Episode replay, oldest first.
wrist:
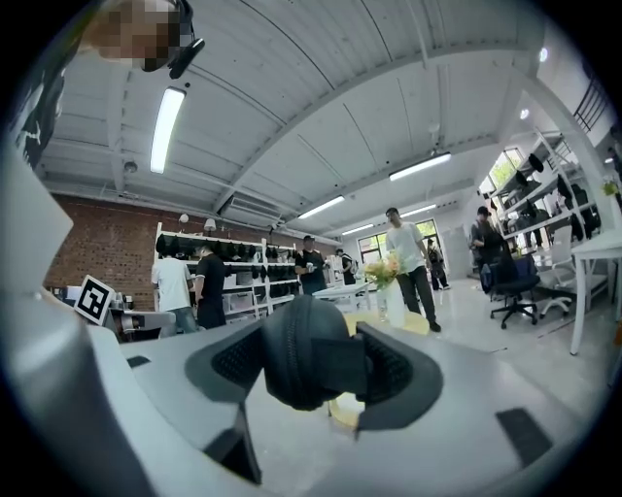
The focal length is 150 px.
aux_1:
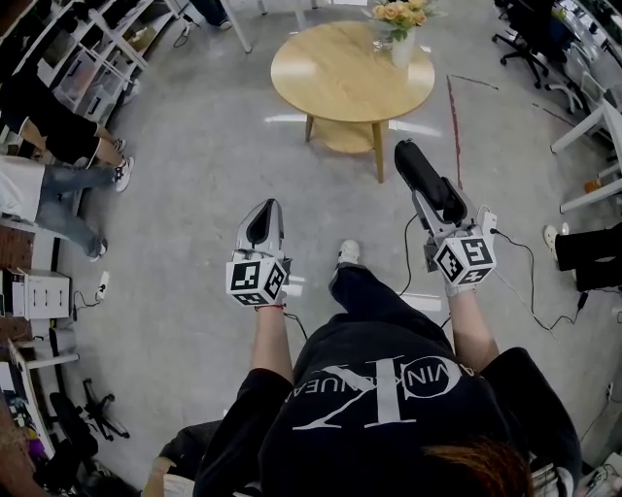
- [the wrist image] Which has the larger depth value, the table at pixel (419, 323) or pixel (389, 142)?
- Farther: pixel (389, 142)
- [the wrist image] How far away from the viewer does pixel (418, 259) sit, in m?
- 1.76 m or so.
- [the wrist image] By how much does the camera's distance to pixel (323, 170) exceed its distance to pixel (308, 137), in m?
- 0.79 m behind.
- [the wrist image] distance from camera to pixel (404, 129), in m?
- It's 1.74 m away.
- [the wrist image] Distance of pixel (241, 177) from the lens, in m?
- 2.21 m from the camera.
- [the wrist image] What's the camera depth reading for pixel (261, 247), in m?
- About 3.23 m from the camera.
